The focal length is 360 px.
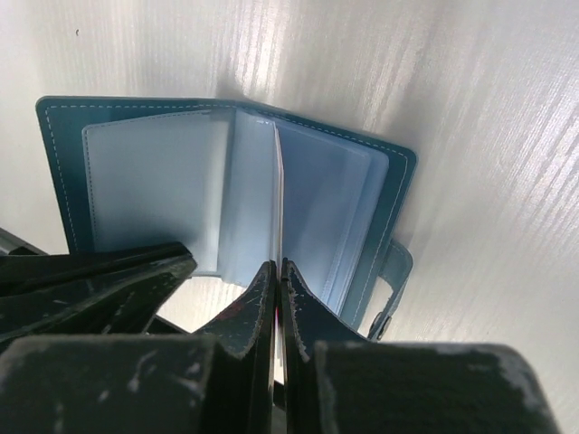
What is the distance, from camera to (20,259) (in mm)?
133

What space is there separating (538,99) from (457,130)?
0.084ft

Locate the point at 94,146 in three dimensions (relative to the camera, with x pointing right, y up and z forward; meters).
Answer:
(-0.076, 0.029, 0.138)

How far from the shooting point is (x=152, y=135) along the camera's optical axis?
148 mm

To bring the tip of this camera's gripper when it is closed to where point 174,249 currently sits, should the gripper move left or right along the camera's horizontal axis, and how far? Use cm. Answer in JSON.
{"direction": "left", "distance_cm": 5.3}

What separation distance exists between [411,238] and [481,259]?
2.9 centimetres

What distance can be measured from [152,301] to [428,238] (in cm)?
13.0

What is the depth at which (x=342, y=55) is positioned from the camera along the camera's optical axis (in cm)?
13.6

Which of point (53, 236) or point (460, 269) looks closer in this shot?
point (460, 269)

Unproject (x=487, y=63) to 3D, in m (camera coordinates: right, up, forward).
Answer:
(0.066, 0.053, 0.118)

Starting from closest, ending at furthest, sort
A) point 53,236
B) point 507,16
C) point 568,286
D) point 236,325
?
1. point 236,325
2. point 507,16
3. point 568,286
4. point 53,236

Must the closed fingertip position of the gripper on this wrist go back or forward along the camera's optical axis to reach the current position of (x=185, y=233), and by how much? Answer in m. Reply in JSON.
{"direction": "forward", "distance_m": 0.033}

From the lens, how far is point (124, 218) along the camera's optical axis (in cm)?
15.9

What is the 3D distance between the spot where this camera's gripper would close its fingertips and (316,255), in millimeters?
28

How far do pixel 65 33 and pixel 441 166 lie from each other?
0.675ft

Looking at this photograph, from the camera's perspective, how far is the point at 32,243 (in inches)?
11.91

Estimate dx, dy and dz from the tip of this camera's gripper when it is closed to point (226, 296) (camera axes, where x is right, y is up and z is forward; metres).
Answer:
(-0.036, -0.027, 0.073)

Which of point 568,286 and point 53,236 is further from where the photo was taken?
point 53,236

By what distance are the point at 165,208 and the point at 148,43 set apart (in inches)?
3.19

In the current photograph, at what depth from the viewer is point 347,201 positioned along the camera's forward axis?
154 millimetres

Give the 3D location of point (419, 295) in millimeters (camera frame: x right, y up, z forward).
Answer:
(60, -35, 164)

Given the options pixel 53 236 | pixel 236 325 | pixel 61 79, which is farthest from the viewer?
pixel 53 236

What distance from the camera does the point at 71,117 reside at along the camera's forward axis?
0.130 m

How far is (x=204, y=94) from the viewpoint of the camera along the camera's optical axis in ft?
0.556

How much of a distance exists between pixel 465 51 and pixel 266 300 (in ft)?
0.346

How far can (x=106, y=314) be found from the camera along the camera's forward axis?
0.147m

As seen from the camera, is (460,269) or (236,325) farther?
(460,269)
